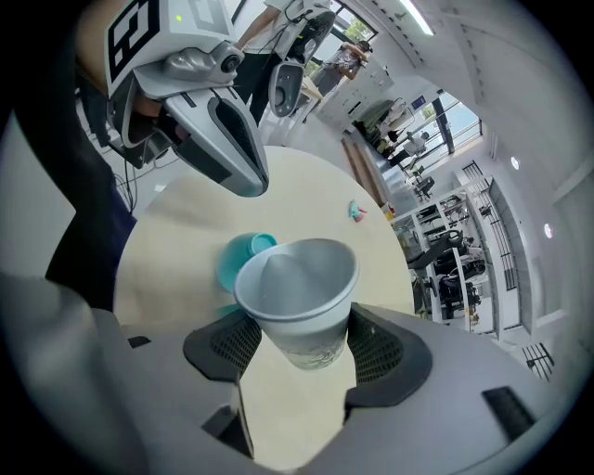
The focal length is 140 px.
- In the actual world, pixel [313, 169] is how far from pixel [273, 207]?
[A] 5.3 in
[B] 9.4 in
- [B] 9.4 in
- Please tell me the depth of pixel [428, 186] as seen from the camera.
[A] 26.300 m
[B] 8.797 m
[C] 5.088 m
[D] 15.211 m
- [C] 5.088 m
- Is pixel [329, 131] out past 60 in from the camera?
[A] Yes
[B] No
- [A] Yes
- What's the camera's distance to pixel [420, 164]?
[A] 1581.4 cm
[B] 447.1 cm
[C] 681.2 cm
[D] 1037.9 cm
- [B] 447.1 cm
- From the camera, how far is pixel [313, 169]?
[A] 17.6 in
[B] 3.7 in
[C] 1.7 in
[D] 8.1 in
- [A] 17.6 in
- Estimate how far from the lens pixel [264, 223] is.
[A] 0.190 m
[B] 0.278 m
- [B] 0.278 m
